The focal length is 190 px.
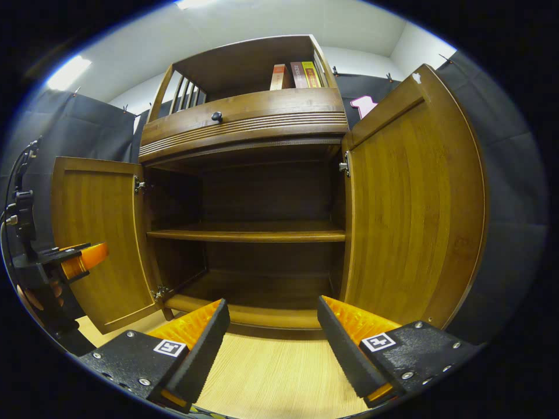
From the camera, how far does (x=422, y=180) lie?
0.412 feet

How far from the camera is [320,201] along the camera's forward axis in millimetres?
741

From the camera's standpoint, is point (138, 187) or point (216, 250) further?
point (216, 250)

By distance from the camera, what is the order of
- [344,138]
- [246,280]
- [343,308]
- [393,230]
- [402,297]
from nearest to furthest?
[343,308] → [402,297] → [393,230] → [344,138] → [246,280]

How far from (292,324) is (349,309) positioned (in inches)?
16.57

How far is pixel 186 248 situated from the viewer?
661 mm

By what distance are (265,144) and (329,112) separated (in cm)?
17.1

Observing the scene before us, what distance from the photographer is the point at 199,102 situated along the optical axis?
2.691 feet

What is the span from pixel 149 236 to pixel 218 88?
2.958ft

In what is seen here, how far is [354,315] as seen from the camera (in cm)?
10.1

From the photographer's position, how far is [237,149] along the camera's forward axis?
1.308 ft

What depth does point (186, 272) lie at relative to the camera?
0.64 metres

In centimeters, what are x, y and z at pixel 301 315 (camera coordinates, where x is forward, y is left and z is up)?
(46.6, -7.3, -35.6)

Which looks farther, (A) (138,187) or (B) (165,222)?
(B) (165,222)

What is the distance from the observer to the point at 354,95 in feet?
2.66

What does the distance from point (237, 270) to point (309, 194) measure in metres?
0.52

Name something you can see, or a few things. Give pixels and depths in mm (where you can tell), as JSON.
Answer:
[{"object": "shelf", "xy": [245, 235], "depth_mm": 427}, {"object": "floor", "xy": [275, 372]}]

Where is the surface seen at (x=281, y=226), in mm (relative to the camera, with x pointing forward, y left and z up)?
(544, -6, -57)
